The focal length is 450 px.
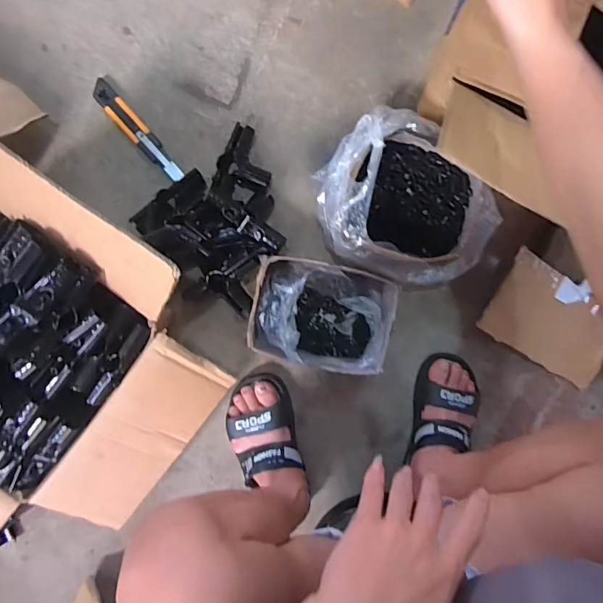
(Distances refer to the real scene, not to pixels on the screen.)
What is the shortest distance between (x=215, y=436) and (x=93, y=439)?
8.43 inches

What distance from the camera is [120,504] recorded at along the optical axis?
667 mm

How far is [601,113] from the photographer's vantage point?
33.6 centimetres

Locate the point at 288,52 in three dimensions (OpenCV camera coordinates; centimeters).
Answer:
(-2.0, -38.6, 69.0)

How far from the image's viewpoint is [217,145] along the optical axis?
69.7 cm

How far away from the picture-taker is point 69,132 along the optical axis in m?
0.69

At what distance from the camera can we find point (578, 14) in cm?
57.5

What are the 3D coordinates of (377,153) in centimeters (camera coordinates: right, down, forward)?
(10.1, -19.7, 59.2)

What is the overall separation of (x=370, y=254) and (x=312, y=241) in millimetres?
110

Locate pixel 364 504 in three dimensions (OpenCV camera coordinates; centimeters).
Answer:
(4.8, 15.5, 34.0)

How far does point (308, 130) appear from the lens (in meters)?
0.70

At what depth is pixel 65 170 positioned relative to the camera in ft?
2.25

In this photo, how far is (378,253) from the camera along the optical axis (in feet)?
2.11

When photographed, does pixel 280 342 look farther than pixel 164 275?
Yes

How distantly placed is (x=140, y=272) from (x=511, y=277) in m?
0.54

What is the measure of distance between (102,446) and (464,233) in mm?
616

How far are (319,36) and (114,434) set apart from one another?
668 millimetres

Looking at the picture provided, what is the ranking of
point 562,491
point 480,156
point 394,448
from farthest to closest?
point 394,448 → point 480,156 → point 562,491

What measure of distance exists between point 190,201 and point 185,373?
26.3 cm

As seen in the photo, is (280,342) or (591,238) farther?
(280,342)

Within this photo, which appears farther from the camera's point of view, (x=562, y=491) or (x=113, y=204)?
(x=113, y=204)

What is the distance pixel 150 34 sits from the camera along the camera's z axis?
26.52 inches

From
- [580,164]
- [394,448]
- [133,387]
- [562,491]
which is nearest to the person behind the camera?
[580,164]
